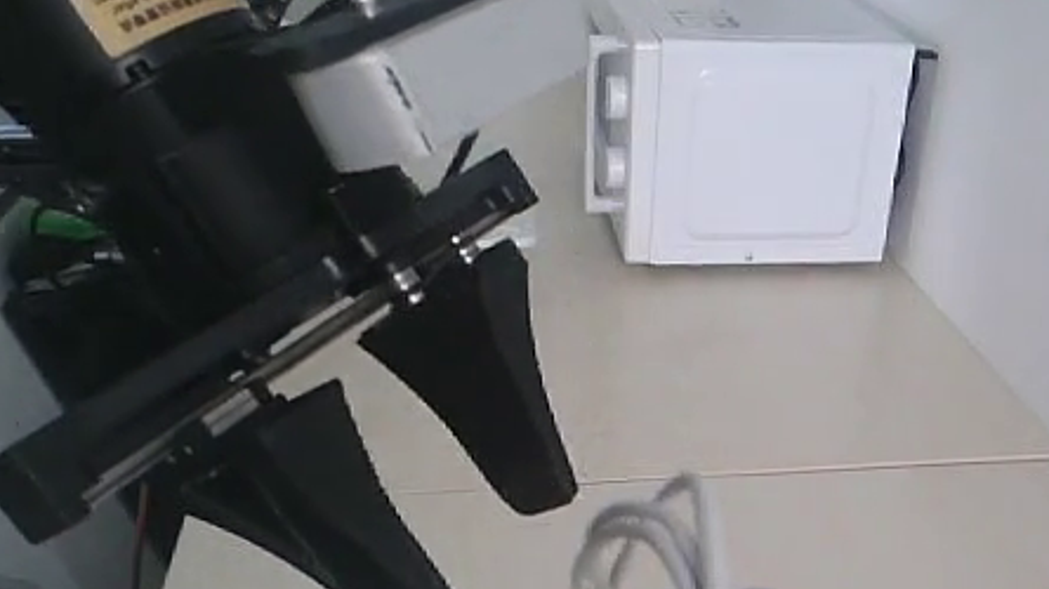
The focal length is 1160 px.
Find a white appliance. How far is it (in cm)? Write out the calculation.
Location: (746, 85)
Endpoints: (590, 115), (906, 115)
Size in pixels = 906 - 590 = 316 px
Real size ≈ 34.8 cm
Depth = focal length * real size / size in pixels = 1160 * 34.8 / 316 = 127.7 cm
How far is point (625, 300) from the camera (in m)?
1.241
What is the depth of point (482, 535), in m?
0.862
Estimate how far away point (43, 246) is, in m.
1.283
